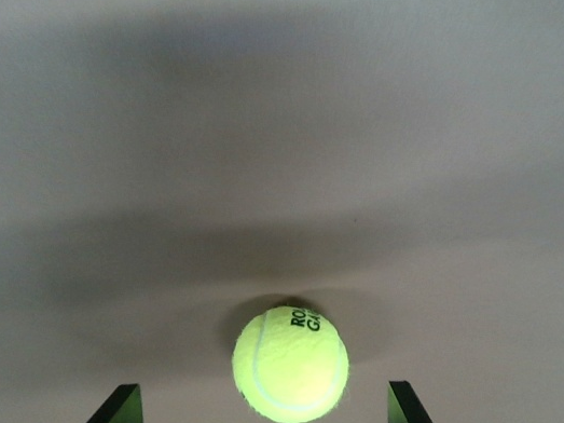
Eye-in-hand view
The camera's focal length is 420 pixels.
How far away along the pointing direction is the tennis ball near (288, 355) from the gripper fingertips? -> 64 mm
